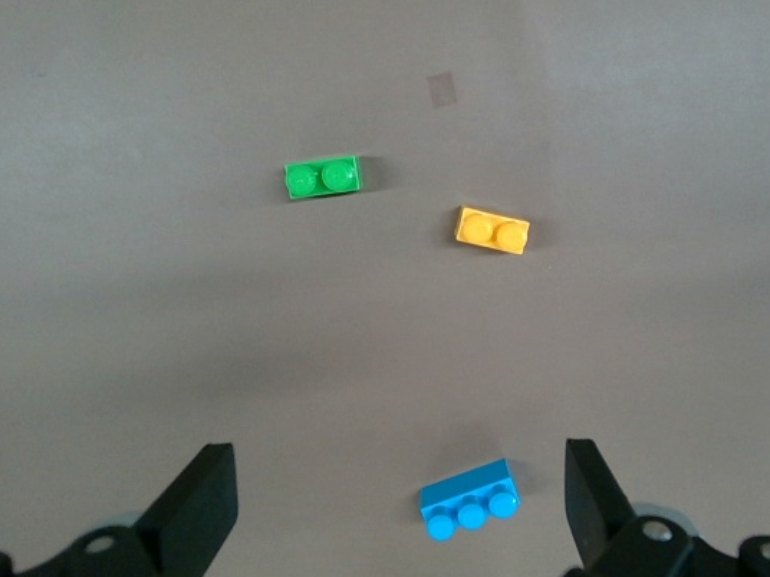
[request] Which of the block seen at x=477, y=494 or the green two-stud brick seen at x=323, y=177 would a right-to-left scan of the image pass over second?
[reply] the green two-stud brick
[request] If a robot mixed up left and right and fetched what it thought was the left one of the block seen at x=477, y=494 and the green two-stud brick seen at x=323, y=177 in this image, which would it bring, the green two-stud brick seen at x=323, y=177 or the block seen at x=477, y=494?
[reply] the block
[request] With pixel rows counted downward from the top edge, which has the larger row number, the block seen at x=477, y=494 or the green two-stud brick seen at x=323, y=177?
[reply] the block
